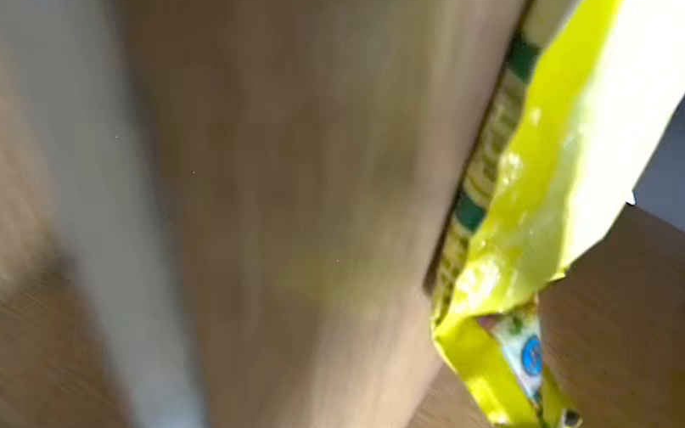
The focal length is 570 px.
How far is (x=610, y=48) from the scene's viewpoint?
8.8cm

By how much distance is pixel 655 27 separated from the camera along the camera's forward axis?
9.1cm

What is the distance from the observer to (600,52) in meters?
0.088

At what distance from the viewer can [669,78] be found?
3.97 inches
